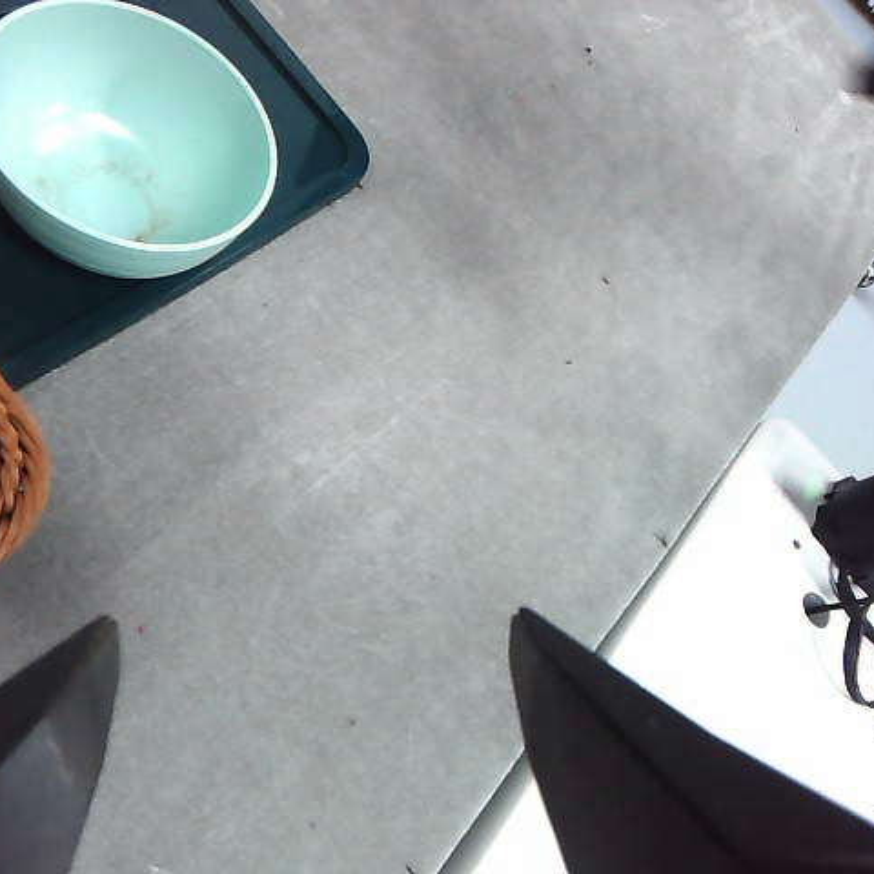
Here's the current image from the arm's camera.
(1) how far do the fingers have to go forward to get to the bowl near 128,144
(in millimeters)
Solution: 309 millimeters
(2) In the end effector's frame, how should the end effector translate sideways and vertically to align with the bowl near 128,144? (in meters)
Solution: left 0.090 meters, then up 0.064 meters
